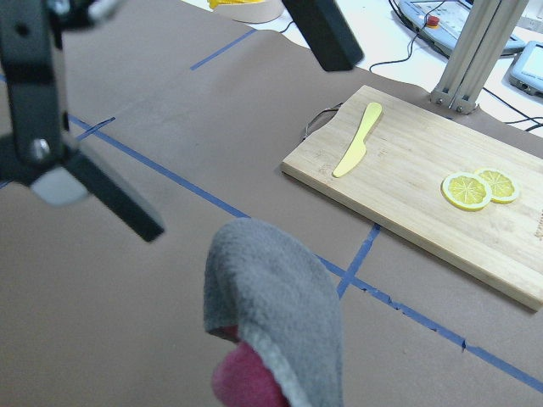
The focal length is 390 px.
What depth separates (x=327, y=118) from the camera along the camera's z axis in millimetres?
594

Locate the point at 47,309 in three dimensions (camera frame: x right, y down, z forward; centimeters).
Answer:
(-21.4, 10.2, 37.2)

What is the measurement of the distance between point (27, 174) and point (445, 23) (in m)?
1.098

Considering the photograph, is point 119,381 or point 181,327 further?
point 181,327

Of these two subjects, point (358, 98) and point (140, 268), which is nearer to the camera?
point (140, 268)

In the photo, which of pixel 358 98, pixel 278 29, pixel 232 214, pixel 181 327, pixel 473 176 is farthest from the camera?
pixel 278 29

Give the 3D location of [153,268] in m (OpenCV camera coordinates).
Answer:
(-0.124, 0.069, 0.408)

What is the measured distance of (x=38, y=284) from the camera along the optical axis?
1.273ft

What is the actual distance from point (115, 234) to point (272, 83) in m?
0.361

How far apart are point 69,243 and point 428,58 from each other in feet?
2.925

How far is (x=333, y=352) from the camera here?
15.1 cm

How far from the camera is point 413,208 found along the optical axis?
466 millimetres

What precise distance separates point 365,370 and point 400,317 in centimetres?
6.7

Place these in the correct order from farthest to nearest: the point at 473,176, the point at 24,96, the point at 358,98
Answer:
1. the point at 358,98
2. the point at 473,176
3. the point at 24,96

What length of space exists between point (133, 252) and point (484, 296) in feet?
1.226

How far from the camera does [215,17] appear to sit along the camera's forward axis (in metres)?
0.793

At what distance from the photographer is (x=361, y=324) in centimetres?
38.2

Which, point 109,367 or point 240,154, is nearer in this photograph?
point 109,367

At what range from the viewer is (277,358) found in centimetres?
12.9

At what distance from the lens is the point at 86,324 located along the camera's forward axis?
0.365 meters

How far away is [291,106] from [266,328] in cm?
51.4

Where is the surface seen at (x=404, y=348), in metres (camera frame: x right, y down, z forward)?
(0.124, 0.138, 0.369)

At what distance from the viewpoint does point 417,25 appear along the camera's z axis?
101.2cm
